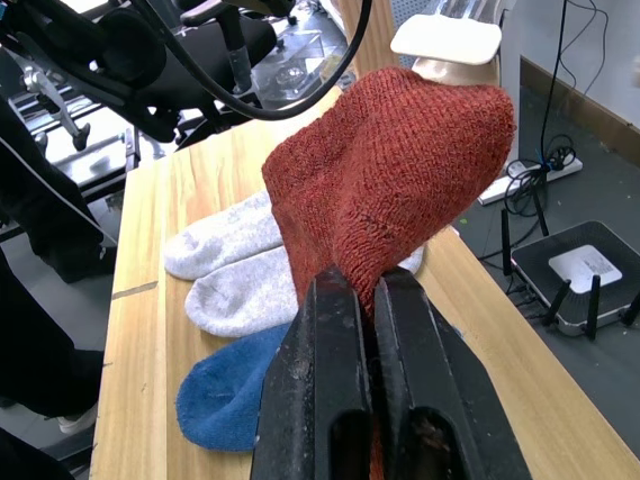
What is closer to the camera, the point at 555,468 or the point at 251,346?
the point at 555,468

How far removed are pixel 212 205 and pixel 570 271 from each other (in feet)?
2.452

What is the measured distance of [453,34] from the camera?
93 millimetres

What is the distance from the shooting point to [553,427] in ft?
0.752

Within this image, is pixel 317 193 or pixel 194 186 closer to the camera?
pixel 317 193

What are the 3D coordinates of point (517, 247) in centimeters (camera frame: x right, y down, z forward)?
(44.7, 1.8, 99.0)

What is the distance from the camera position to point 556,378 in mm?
245

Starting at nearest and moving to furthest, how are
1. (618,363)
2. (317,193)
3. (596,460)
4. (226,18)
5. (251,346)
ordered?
1. (317,193)
2. (596,460)
3. (251,346)
4. (618,363)
5. (226,18)

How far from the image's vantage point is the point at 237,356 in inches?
11.65

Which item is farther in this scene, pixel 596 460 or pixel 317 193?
pixel 596 460

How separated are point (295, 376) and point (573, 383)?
234 mm

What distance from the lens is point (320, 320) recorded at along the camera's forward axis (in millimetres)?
72

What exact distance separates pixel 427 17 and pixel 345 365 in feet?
0.259

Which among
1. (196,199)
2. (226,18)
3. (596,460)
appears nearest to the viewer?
(596,460)

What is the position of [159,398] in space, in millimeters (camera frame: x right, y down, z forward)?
(-112, 111, 308)

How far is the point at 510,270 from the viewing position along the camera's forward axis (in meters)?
0.939

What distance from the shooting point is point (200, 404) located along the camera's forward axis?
0.275 m

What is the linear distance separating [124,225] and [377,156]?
1.495 feet

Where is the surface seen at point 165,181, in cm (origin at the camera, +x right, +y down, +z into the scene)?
(-18.7, -7.1, 52.9)

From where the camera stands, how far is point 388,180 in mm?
86

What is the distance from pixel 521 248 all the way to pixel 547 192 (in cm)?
24.4

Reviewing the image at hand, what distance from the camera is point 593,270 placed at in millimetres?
864

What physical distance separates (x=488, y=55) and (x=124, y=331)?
35.6cm
